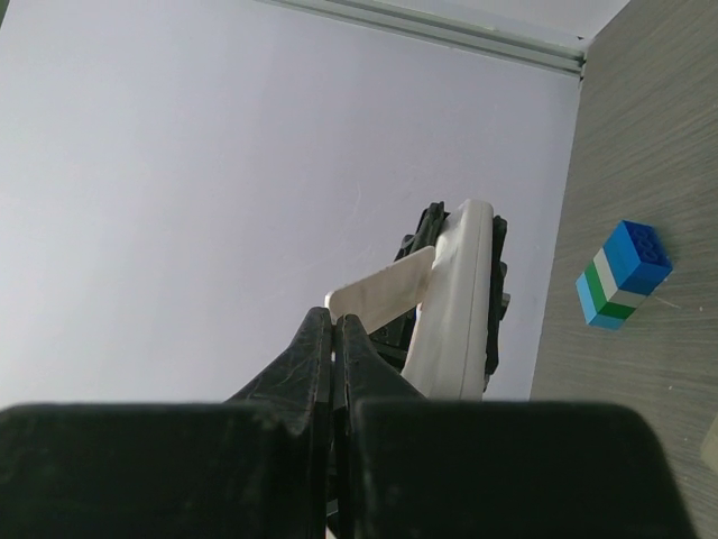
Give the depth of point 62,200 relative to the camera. 72.9 centimetres
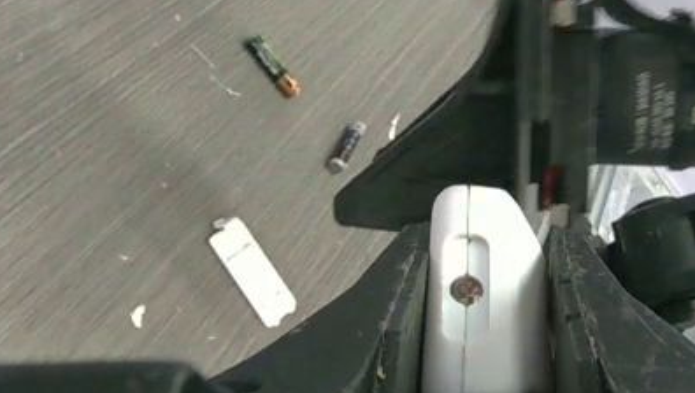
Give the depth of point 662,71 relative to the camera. 26.2 centimetres
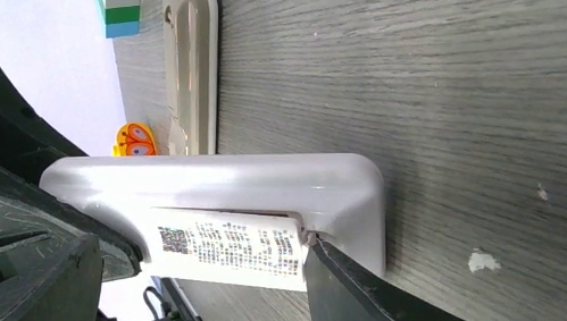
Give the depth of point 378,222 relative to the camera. 15.4 centimetres
